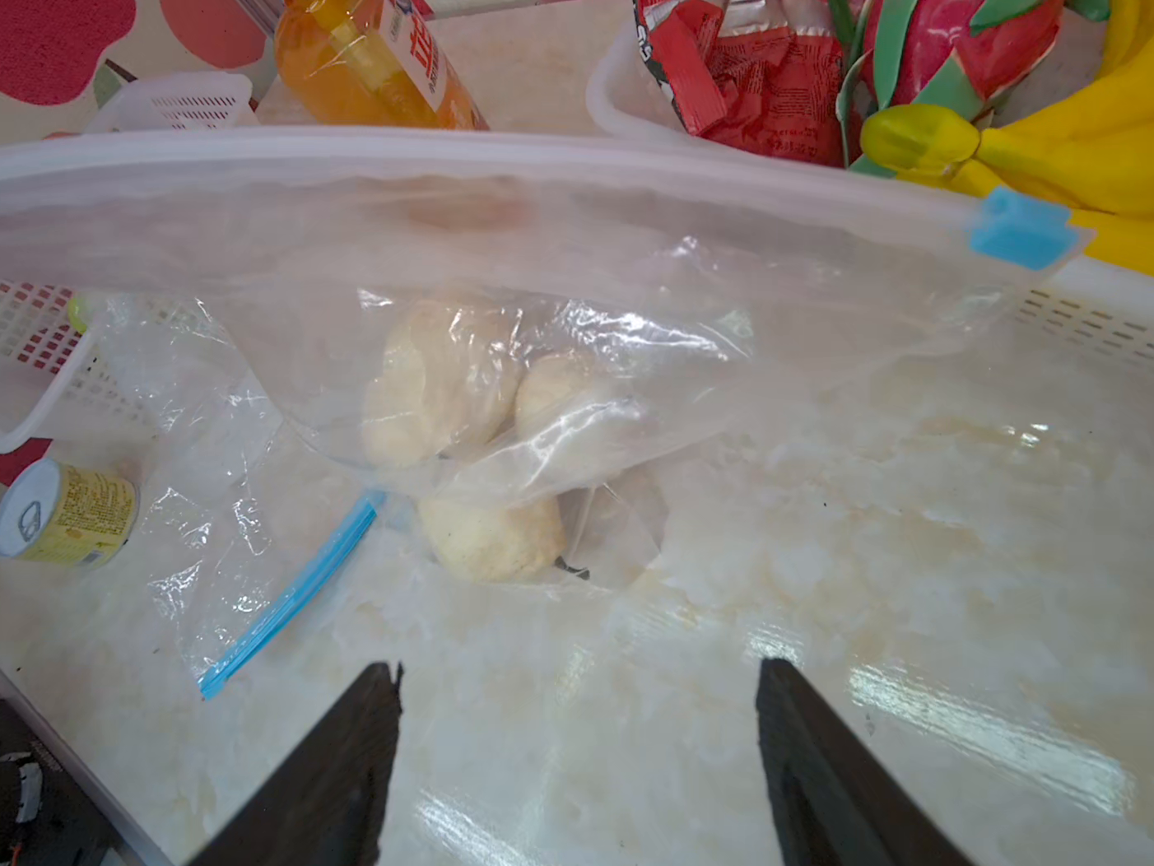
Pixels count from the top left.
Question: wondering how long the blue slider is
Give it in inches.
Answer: 0.8 inches.

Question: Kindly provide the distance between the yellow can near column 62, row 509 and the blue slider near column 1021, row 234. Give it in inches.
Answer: 23.8 inches.

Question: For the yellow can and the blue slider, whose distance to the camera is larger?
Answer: The yellow can.

